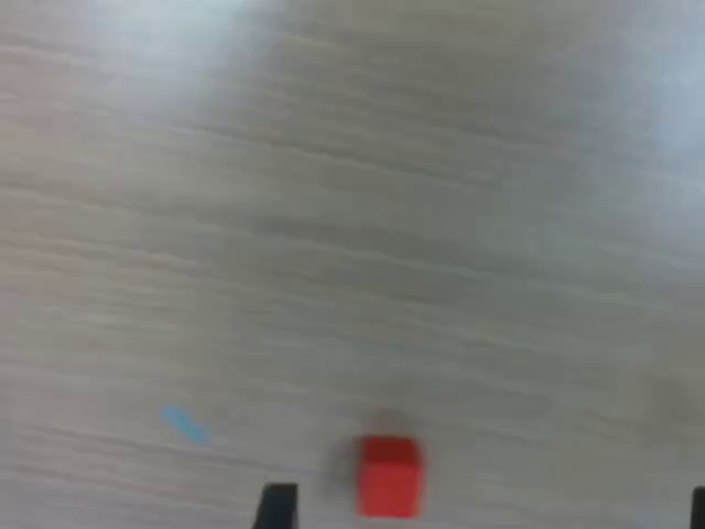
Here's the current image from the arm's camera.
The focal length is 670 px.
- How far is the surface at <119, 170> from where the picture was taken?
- It's 11 in away.
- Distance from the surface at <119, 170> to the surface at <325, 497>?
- Approximately 7 in.
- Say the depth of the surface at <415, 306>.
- Depth: 12 in.
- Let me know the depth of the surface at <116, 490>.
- The surface at <116, 490> sits about 12 in away.
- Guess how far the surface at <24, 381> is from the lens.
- Close to 12 in.
